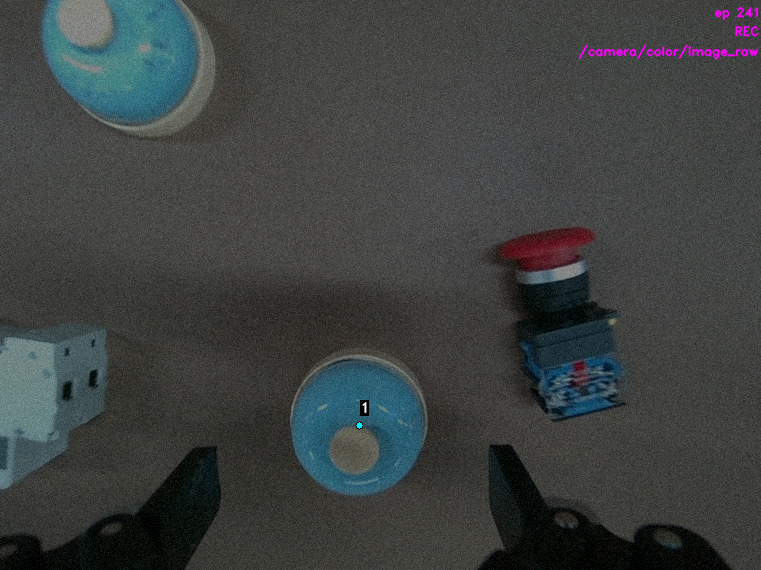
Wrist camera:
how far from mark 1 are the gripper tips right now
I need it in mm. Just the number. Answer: 22
